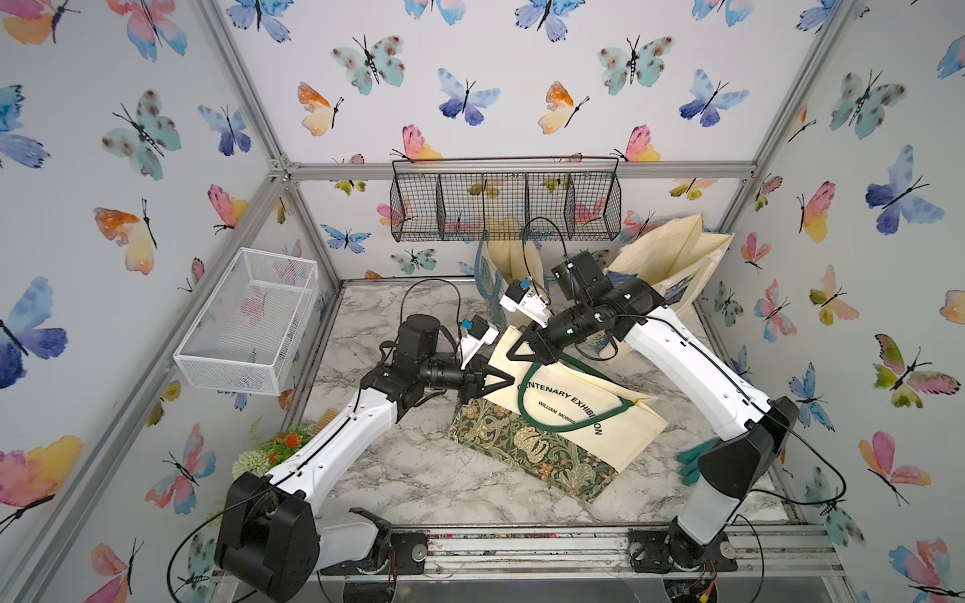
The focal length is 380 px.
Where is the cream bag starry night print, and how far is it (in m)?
(681, 248), 1.072 m
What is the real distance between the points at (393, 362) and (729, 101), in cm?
92.4
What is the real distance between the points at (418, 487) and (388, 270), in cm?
70.2
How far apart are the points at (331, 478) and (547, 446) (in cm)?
42.8
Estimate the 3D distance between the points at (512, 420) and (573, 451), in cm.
14.3
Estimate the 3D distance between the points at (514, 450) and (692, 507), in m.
0.315
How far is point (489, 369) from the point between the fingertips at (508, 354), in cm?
5.4
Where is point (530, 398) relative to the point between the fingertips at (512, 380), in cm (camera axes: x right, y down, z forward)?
3.5, 3.7, 1.9
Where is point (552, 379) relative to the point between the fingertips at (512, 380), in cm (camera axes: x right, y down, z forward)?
7.0, -0.7, -2.7
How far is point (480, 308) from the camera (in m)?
1.174
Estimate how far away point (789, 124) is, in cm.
85.4
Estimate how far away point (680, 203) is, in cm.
104.3
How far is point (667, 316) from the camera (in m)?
0.513
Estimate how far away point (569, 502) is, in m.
0.821
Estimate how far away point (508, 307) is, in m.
0.649
